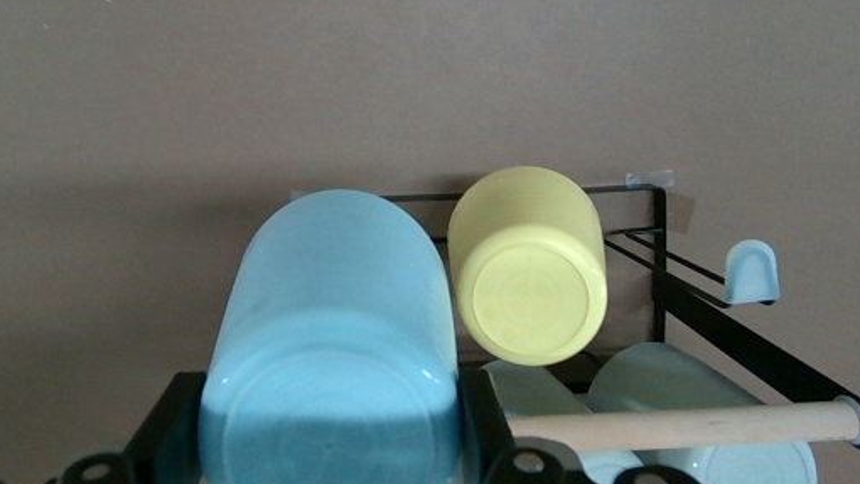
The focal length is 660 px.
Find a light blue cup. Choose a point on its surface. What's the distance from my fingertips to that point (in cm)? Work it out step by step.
Where the fingertips would meet: pixel (333, 399), depth ≈ 16.4 cm
Light blue cup: pixel (329, 410), depth ≈ 12.8 cm
Ahead = object depth - fingertip depth = 12.8 - 16.4 = -3.6 cm
Right of the fingertips ≈ 0.2 cm
Down from the fingertips ≈ -1.1 cm
Total distance = √(ahead² + right² + down²) = √((-3.6)² + 0.2² + (-1.1)²) = 3.8 cm
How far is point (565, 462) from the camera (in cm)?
16.2
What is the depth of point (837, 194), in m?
0.42
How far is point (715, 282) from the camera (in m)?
0.42
